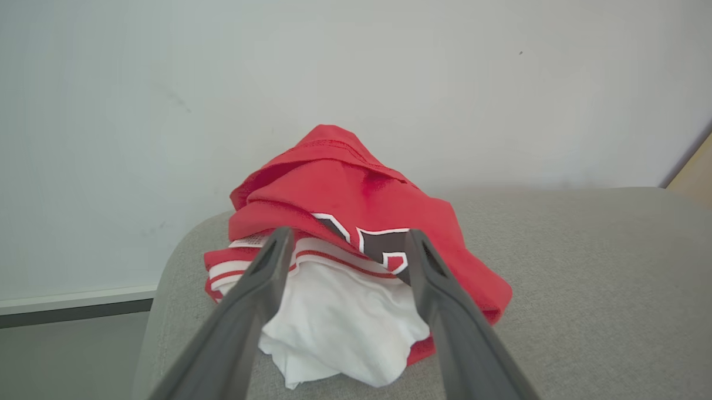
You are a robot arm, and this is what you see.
[request] What's the range from the camera to the seat at 596,278? I need it in centimeters. Answer in a sentence.
[reply] The seat at 596,278 has a depth from the camera of 27.7cm.
[request] Tell me if pixel 512,322 is farther away than pixel 51,202.
[reply] No
[request] From the seat at 596,278, how far is pixel 370,89? I need it in centimeters. Answer in a sentence.
[reply] From the seat at 596,278 to pixel 370,89 it is 35.8cm.
[request] How much distance separates the camera from pixel 101,282? I need it in centimeters. Answer in a sentence.
[reply] In camera coordinates, pixel 101,282 has a depth of 48.3cm.
[request] Pixel 640,385 closer than pixel 370,89?
[reply] Yes
[request] Estimate, in the real 3D scene, the distance from pixel 640,385 to pixel 429,371. I need it in centimeters. Answer in a sentence.
[reply] In the real scene, pixel 640,385 and pixel 429,371 are separated by 15.4cm, point to point.
[request] Depth to pixel 452,117, please. I need it in centimeters. Answer in a sentence.
[reply] Pixel 452,117 is at a depth of 48.6cm.
[request] What is the distance between the camera and pixel 429,371? I need it in centimeters. Answer in a sentence.
[reply] The z-distance from the camera to pixel 429,371 is 18.8cm.
